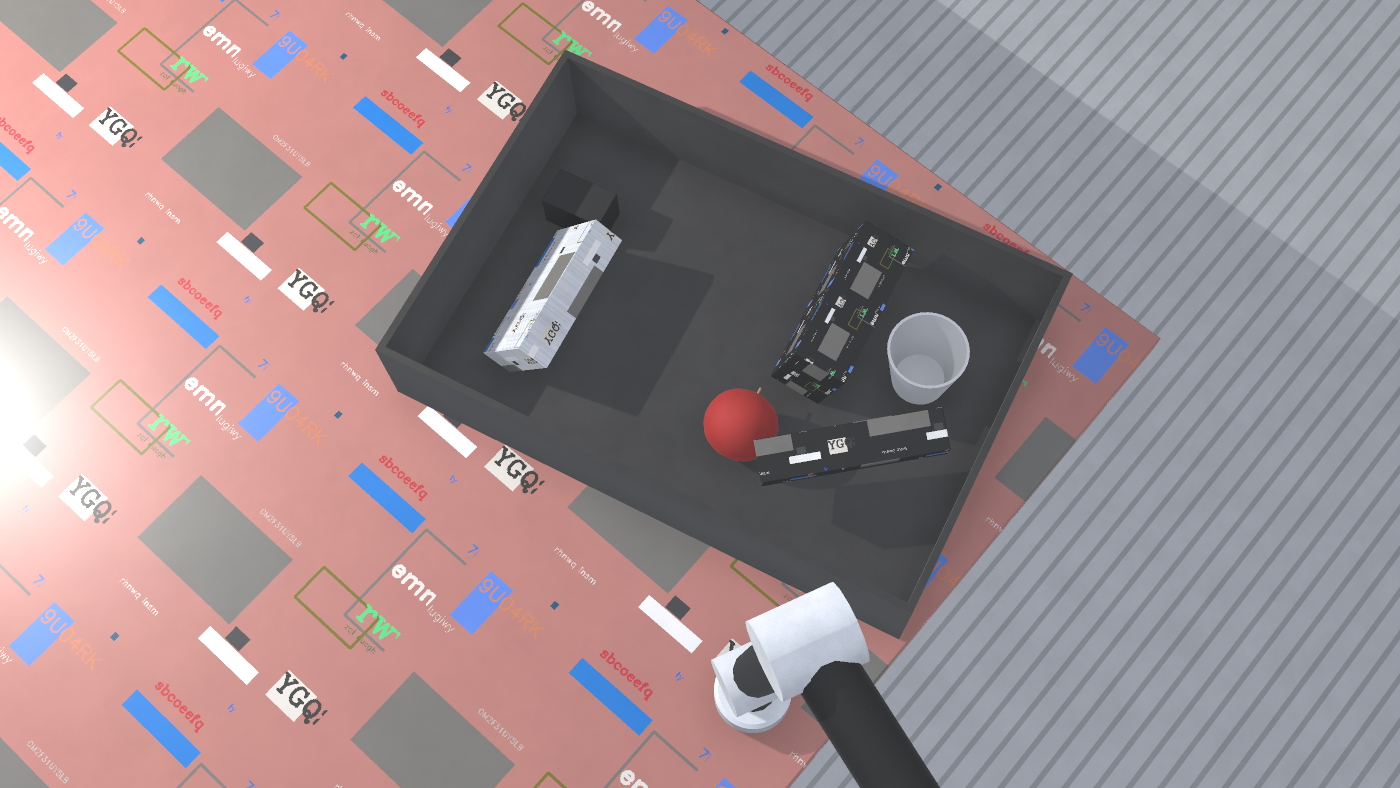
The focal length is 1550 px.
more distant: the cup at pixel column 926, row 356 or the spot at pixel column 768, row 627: The cup at pixel column 926, row 356
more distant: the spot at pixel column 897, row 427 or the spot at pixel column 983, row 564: The spot at pixel column 983, row 564
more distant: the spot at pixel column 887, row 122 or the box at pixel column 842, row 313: The spot at pixel column 887, row 122
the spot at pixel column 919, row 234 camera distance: 1.67 m
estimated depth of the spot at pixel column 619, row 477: 1.56 m
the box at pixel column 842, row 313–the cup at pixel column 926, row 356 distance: 0.14 m
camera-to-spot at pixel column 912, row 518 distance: 1.63 m
